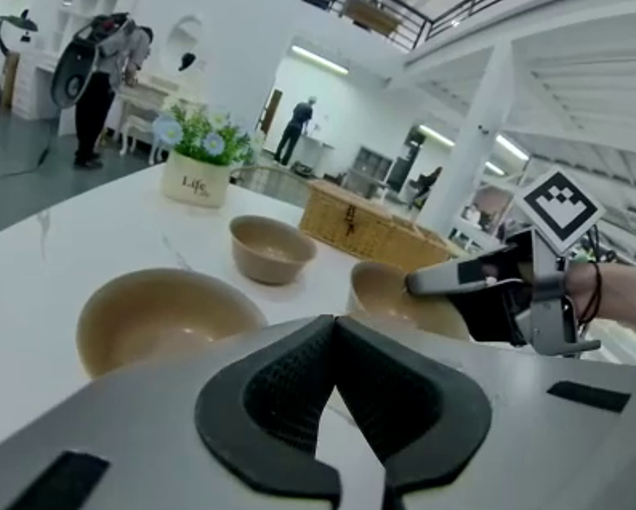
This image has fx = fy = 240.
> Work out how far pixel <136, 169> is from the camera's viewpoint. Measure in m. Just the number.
1.792
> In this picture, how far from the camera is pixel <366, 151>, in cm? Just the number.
451.8
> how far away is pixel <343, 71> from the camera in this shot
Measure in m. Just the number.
3.687
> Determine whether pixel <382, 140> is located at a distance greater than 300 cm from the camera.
yep
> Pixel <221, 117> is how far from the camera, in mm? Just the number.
340
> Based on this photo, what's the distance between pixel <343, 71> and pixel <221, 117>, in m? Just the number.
4.673
